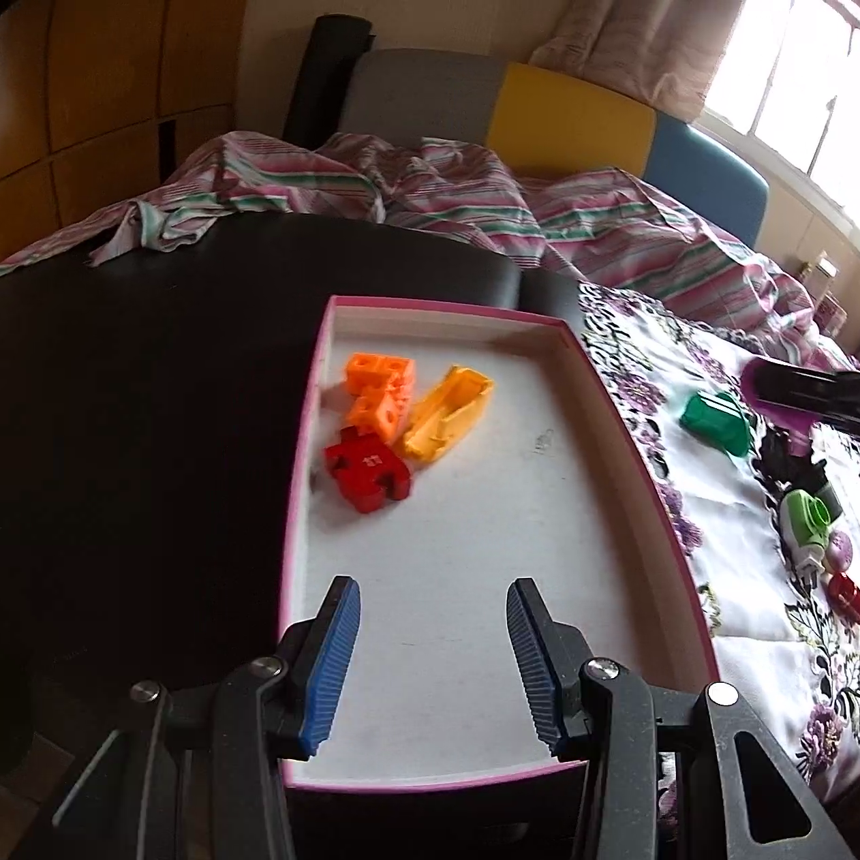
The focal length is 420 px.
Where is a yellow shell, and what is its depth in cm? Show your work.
Position in the image: (448, 422)
Edges: (423, 396), (464, 435)
Apparent size = √((464 − 423)² + (435 − 396)²) = 57 px
Physical size ≈ 3.2 cm
Distance = focal length × physical size ÷ apparent size = 420 × 3.2 ÷ 57 = 23.6 cm
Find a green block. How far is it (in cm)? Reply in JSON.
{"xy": [717, 422], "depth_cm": 30.3}
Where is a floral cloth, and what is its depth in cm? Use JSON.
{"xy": [768, 653], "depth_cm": 18.9}
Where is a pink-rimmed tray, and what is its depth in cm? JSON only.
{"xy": [503, 511], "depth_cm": 22.0}
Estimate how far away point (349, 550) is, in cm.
19.2
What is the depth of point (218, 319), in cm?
30.1
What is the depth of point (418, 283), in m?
0.384
